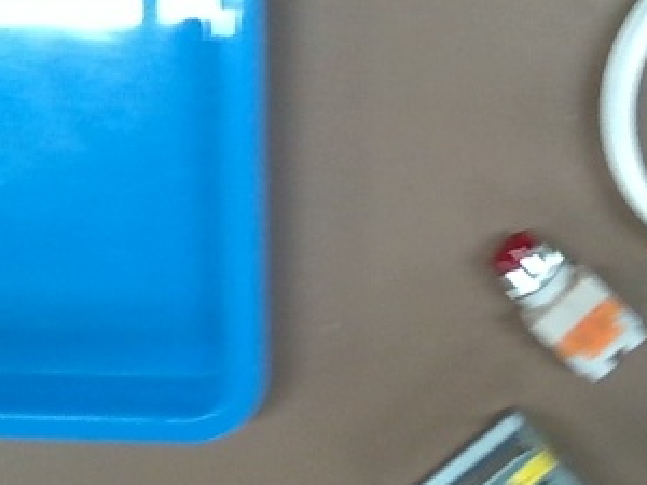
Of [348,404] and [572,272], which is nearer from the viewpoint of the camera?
[572,272]

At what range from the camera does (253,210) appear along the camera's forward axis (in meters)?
0.40

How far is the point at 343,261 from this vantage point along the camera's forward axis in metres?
0.43

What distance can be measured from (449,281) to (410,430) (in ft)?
0.28

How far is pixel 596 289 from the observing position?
1.296 ft

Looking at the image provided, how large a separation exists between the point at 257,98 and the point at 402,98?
7.2 centimetres

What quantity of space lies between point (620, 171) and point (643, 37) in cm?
6.2

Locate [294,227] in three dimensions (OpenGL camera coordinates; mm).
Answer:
(-14, 7, -425)

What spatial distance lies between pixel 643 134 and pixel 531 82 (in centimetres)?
6.2

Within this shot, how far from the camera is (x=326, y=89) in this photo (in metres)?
0.41

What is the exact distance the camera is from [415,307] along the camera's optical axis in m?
0.43

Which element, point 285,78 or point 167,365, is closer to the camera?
point 285,78

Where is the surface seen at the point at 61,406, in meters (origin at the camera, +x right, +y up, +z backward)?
(-0.133, -0.084, -0.432)

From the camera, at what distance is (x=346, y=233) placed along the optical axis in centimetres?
42.4

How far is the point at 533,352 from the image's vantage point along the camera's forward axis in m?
0.43

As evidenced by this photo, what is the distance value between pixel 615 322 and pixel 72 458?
0.30 metres

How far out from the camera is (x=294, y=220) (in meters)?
0.42

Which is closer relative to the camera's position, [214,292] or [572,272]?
[572,272]

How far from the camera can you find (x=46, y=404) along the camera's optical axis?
17.02 inches

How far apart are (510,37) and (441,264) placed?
0.12m

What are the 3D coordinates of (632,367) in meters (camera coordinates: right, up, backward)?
(0.165, -0.067, -0.433)
